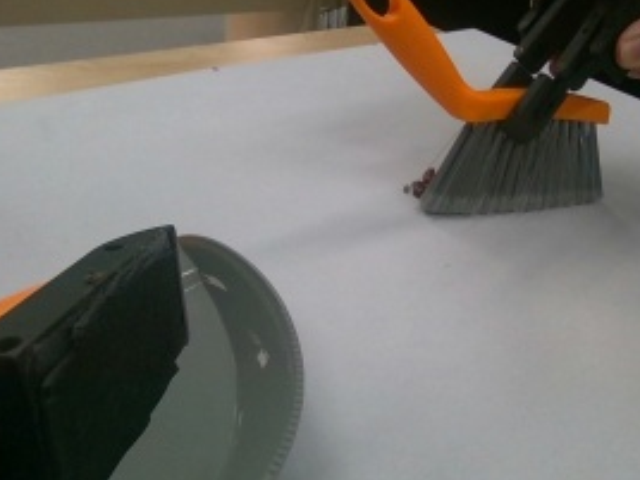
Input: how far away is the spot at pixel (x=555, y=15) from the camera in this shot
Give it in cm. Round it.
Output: 30 cm
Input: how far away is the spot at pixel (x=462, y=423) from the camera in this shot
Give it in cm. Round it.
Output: 20 cm
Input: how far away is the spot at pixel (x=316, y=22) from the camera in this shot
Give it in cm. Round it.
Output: 184 cm
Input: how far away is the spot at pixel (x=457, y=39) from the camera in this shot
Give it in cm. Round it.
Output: 64 cm
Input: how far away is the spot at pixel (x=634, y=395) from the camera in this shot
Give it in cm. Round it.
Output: 22 cm
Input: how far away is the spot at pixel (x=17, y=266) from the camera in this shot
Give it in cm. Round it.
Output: 25 cm
